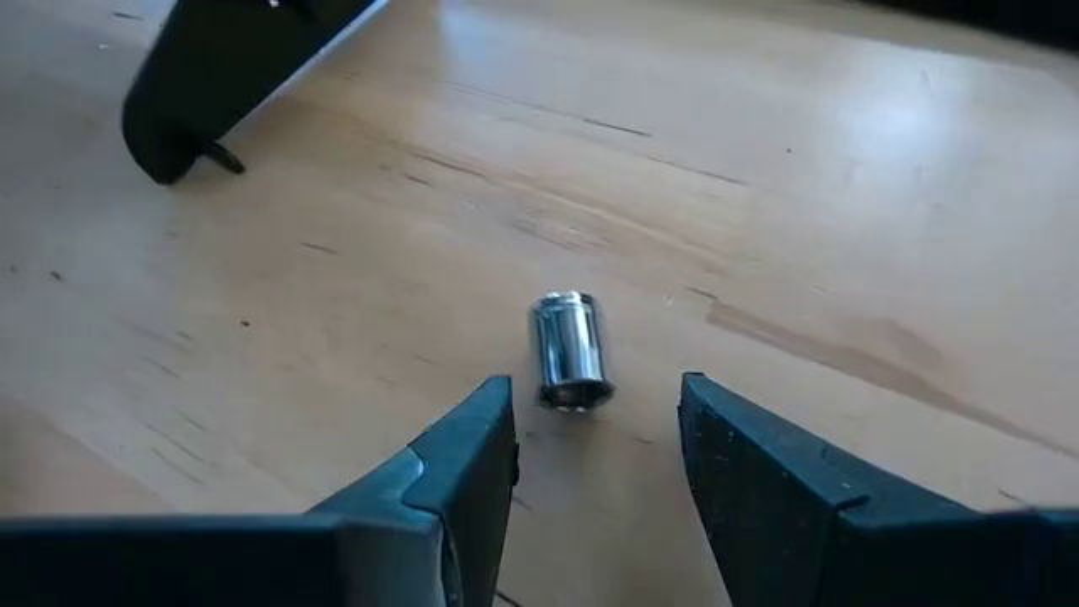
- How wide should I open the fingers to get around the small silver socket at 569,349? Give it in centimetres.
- ~1.3 cm
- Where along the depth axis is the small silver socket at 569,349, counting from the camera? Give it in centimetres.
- ~11.4 cm
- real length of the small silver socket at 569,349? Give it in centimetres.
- ~2.5 cm
